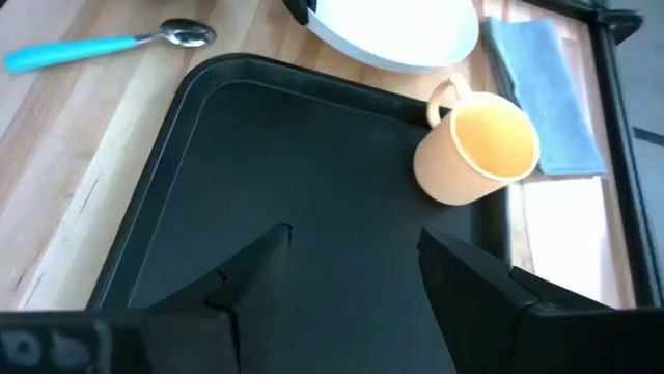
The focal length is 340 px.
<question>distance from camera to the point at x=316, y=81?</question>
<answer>36.6 centimetres</answer>
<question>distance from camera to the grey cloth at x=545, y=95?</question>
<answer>44.3 centimetres</answer>
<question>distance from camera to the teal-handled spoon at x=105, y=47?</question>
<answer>33.2 centimetres</answer>
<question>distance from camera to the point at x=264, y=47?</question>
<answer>38.8 centimetres</answer>
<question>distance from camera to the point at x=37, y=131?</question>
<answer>30.2 centimetres</answer>
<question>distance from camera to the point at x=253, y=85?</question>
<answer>36.6 centimetres</answer>
